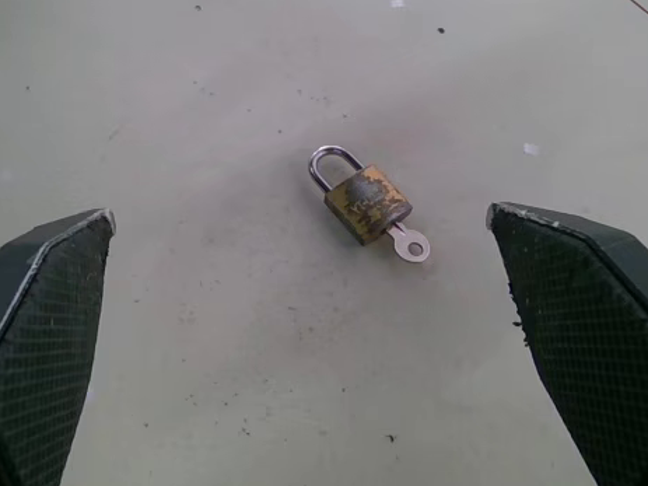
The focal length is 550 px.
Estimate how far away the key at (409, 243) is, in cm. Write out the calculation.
Physical size ≈ 1.6 cm
Endpoints: (392, 227), (424, 258)
Apparent size = √((424 − 392)² + (258 − 227)²) = 45 px
Depth = focal length × physical size ÷ apparent size = 550 × 1.6 ÷ 45 = 19.6 cm
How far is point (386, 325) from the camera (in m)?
0.187
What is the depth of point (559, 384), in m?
0.080
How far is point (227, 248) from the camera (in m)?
0.208
